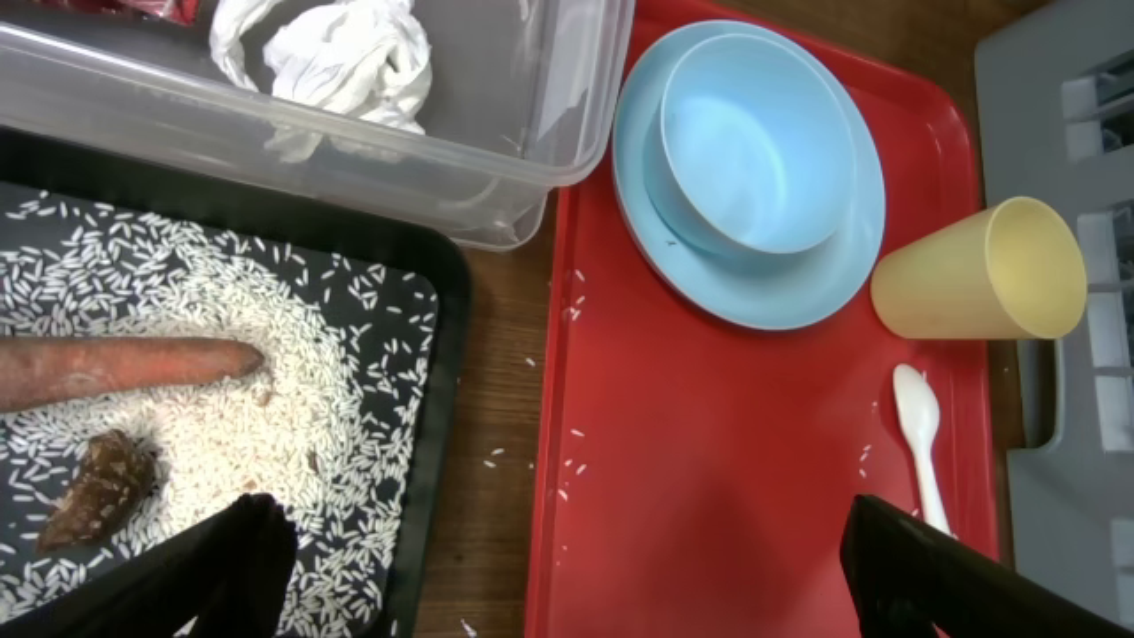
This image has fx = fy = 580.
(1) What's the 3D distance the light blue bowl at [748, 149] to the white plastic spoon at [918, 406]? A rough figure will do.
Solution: roughly 19 cm
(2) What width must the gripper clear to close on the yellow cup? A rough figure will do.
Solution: About 7 cm.
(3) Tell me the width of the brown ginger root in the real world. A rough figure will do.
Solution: The brown ginger root: about 2 cm.
